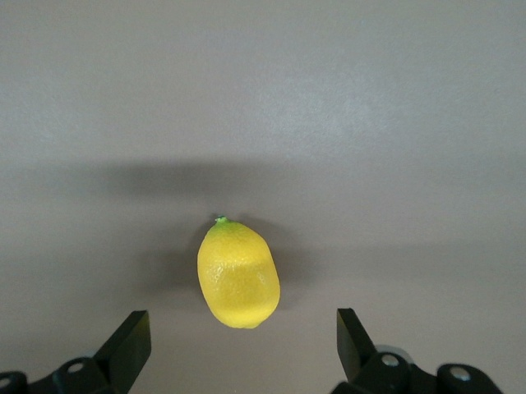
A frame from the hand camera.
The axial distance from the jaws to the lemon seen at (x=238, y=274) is 0.065 m.
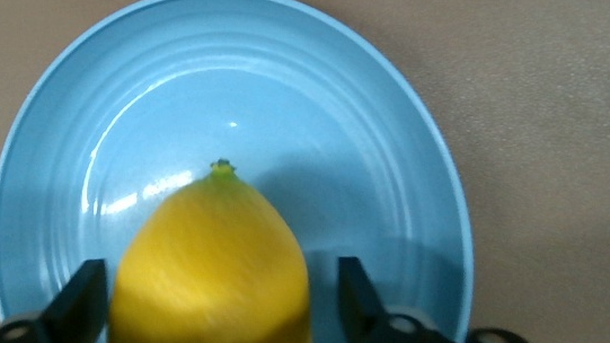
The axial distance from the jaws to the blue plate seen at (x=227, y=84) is 0.032 m.
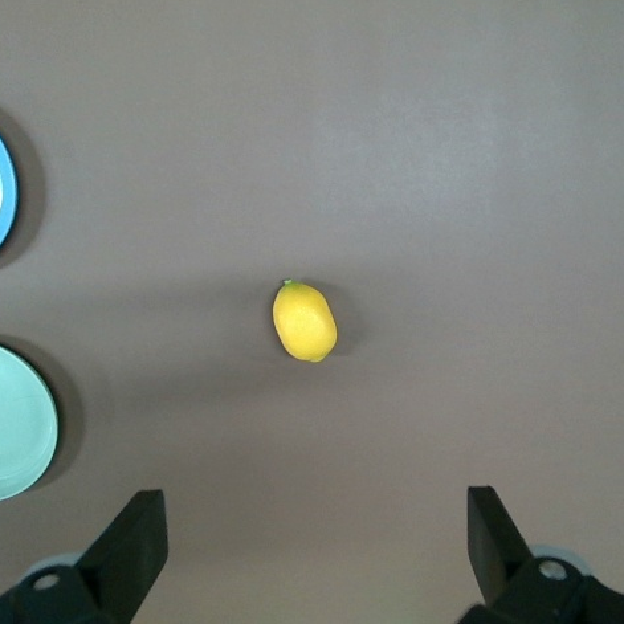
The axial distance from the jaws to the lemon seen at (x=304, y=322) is 0.362 m.
